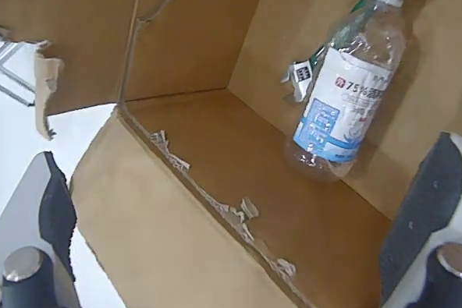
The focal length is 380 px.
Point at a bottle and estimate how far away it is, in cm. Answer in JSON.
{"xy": [364, 50], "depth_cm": 28.8}
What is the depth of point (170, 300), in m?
0.305
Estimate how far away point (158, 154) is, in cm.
33.8
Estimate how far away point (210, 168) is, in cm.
33.8
